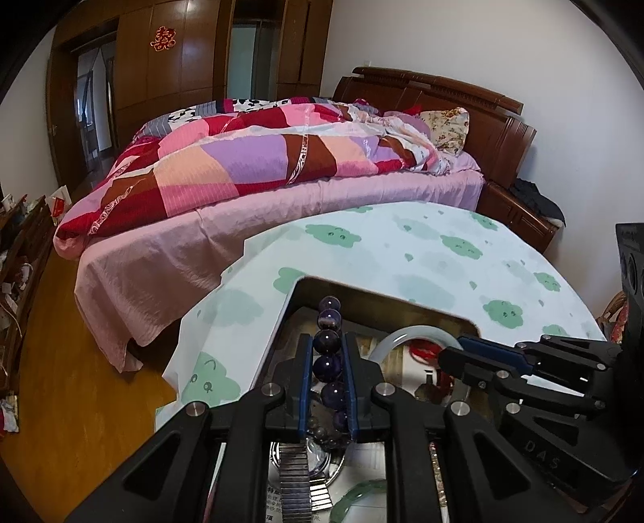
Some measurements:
> Work out how far pixel column 424, row 281 is from the camera's viewpoint. I need it in cm.
25.9 cm
> Which of these is closer to the viewer: pixel column 476, row 344 or pixel column 246, row 268?
Pixel column 476, row 344
> How far away from the viewer does pixel column 342, row 137 sit in cm?
86.5 cm
> quick q: pixel column 289, row 328 under 11 cm from the cam? True or false?
False
> How far into the scene is pixel column 433, row 83, counting from the camera in cm?
133.3 cm
> Find the distance between pixel column 273, row 134 and the camera. I need it in cm.
71.8 cm
> distance pixel column 424, row 281 and pixel column 433, row 83
I need it in cm.
198.4 cm
